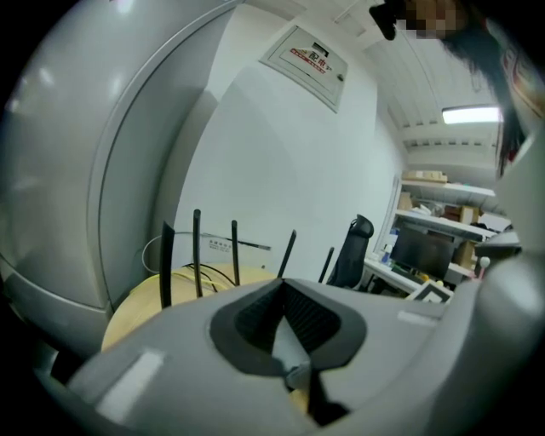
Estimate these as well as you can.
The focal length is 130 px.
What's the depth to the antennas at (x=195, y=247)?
about 16 cm
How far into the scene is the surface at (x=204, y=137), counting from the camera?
about 37 cm
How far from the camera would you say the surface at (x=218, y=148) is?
about 40 cm
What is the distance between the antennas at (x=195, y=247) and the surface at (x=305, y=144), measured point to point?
about 56 cm
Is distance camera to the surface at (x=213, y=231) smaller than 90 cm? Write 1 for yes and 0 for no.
1
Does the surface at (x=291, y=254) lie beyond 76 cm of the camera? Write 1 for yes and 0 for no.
0
